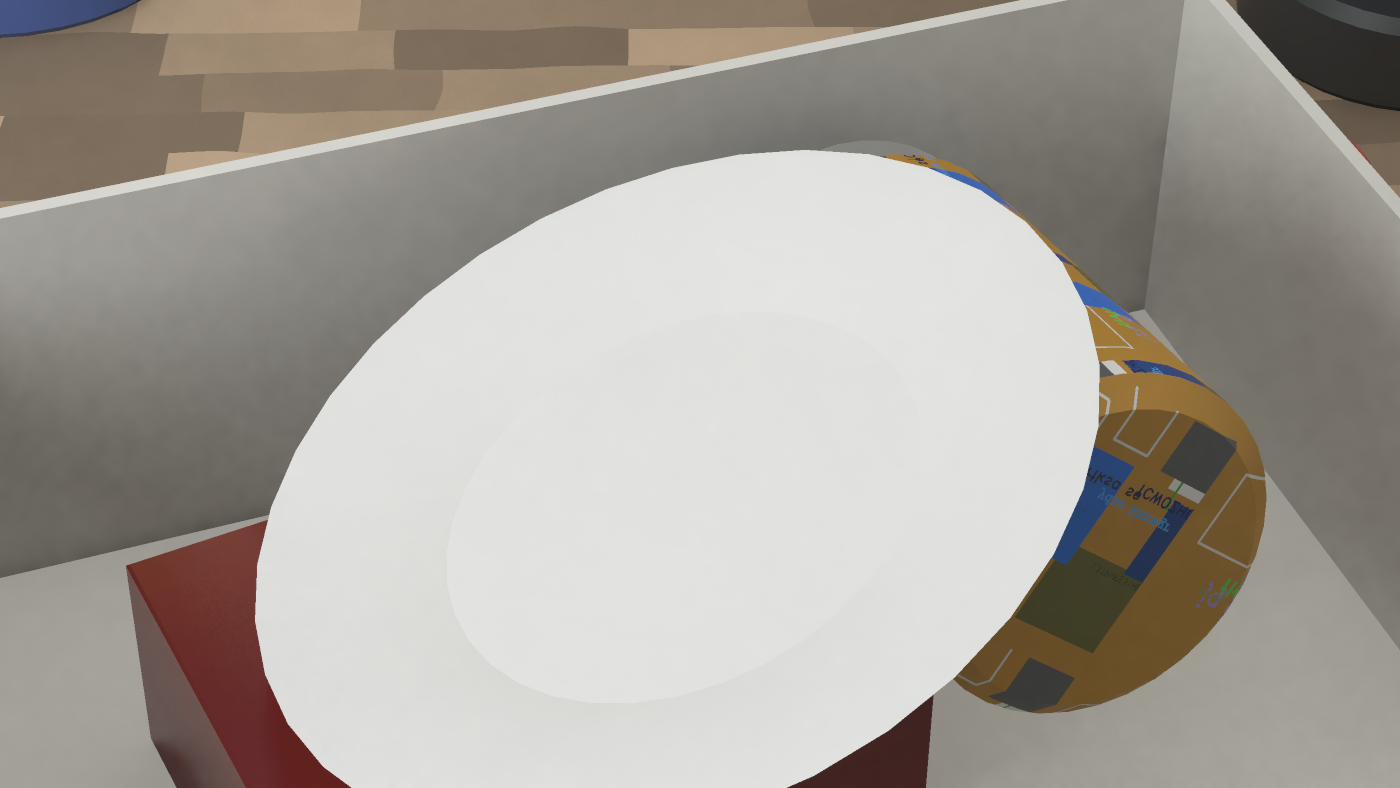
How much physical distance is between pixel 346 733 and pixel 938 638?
0.442 feet

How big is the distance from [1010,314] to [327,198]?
0.639 feet

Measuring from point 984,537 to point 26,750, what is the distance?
0.273 m

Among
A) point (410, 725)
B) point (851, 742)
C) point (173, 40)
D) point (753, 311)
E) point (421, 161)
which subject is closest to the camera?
point (851, 742)

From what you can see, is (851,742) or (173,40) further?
(173,40)

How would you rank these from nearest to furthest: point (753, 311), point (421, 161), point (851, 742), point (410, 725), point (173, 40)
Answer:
1. point (851, 742)
2. point (410, 725)
3. point (753, 311)
4. point (421, 161)
5. point (173, 40)

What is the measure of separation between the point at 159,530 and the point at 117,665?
0.048 metres

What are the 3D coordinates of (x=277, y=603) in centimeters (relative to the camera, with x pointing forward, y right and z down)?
(73.7, -9.7, 4.8)

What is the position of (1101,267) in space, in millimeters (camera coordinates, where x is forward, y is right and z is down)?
(935, 117, -37)

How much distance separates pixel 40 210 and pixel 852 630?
243 millimetres

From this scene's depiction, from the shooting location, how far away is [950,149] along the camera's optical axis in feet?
2.903

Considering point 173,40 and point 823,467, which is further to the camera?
point 173,40

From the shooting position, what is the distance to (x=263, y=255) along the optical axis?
2.703 feet

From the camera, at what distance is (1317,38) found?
1.028m

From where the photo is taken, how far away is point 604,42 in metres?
1.060

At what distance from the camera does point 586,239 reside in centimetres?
78.8

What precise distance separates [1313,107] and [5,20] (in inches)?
17.54

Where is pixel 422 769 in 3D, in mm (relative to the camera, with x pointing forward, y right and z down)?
(689, -59, 80)

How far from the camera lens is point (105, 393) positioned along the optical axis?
83.4 centimetres

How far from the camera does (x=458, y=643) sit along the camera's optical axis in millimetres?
722

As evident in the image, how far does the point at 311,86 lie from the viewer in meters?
1.039

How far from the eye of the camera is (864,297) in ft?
2.454

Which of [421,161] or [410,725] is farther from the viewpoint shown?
[421,161]
